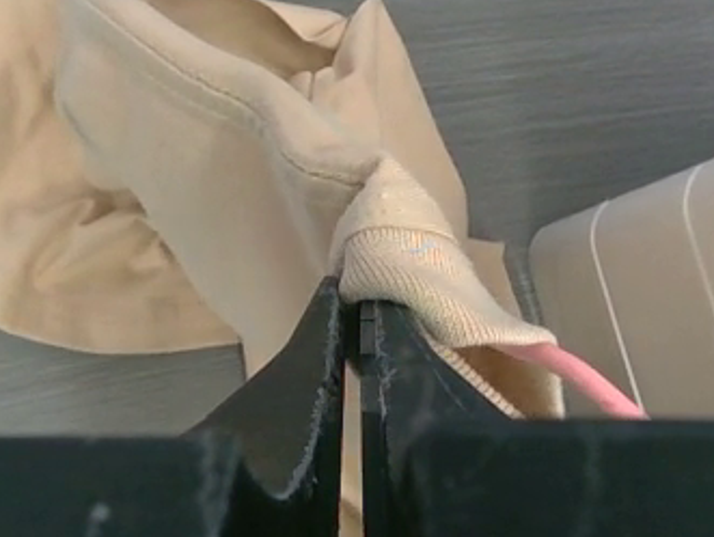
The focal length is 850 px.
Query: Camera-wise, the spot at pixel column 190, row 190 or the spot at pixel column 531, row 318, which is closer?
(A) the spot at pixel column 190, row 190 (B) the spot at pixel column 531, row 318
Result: A
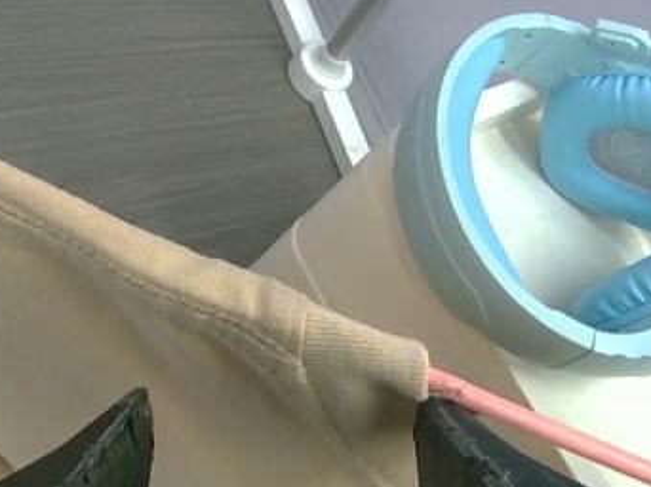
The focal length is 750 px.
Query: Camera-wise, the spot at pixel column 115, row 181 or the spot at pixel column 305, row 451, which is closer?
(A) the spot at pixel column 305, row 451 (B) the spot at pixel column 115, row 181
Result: A
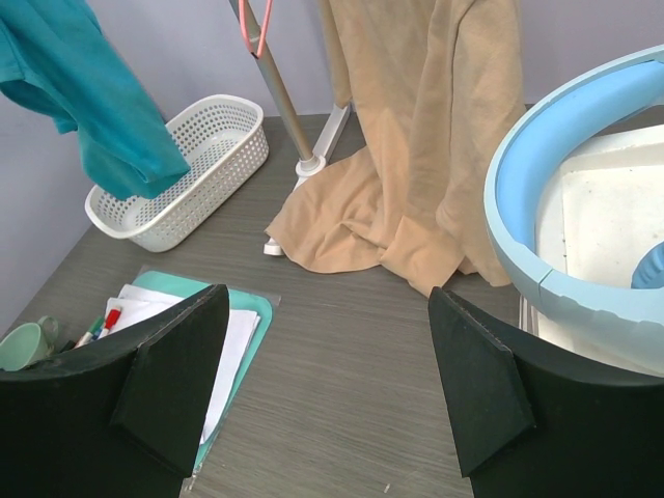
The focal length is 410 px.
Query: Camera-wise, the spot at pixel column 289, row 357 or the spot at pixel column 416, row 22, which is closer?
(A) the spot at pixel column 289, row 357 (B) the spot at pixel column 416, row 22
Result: B
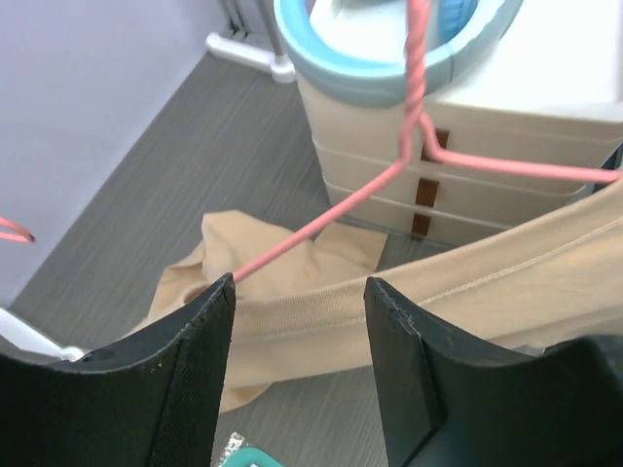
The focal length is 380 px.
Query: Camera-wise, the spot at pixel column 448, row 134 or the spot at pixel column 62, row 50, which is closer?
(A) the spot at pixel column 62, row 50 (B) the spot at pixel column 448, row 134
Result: B
